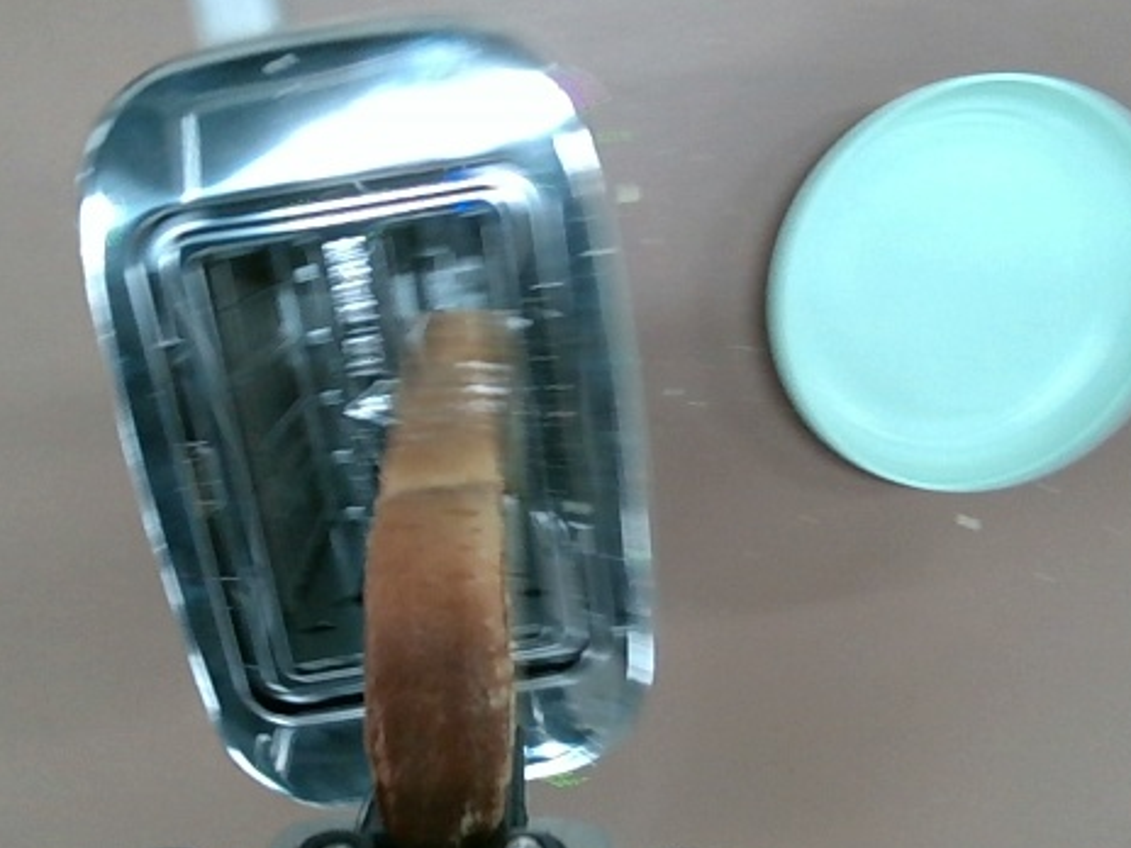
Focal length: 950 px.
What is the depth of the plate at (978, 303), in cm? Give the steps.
Real size ~ 19.8 cm
Edges: (981, 76), (981, 488)
Size in pixels = 488 - 76 = 412 px
Distance from the camera = focal length * real size / size in pixels = 950 * 19.8 / 412 = 45.7 cm
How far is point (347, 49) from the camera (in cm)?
25.5
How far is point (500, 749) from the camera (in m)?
0.12
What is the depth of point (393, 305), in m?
0.28
